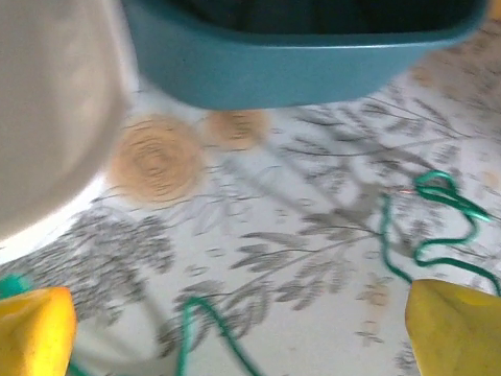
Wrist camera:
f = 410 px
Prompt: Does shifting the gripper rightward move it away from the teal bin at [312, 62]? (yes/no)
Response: No.

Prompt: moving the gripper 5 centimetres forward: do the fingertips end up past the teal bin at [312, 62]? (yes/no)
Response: No.

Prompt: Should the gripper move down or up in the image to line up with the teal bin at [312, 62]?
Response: Up.

